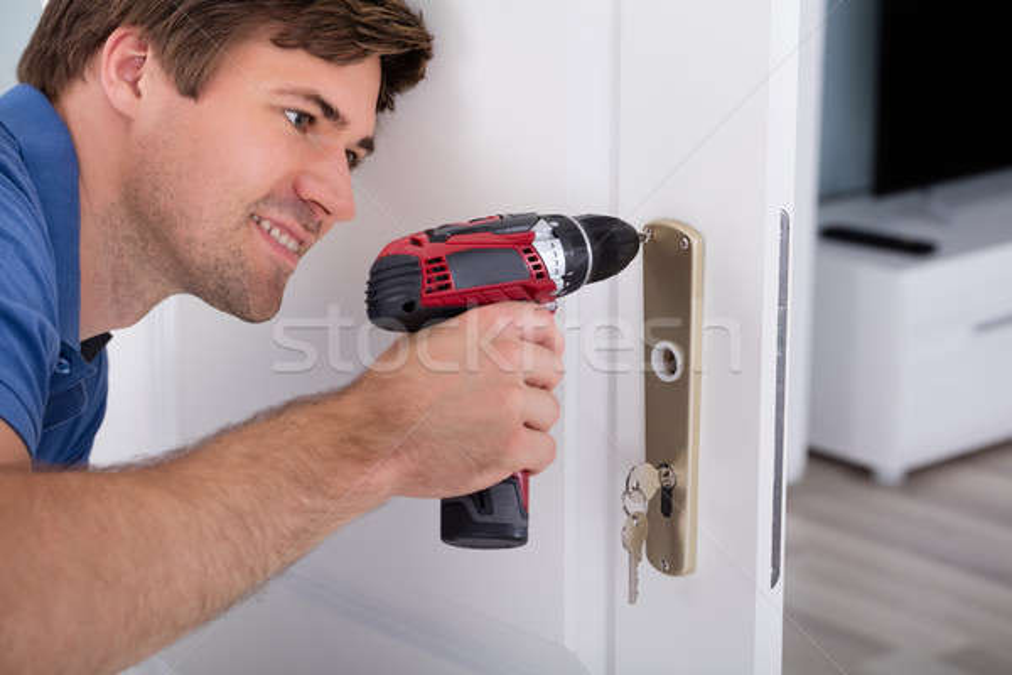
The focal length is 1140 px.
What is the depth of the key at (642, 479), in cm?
83.2
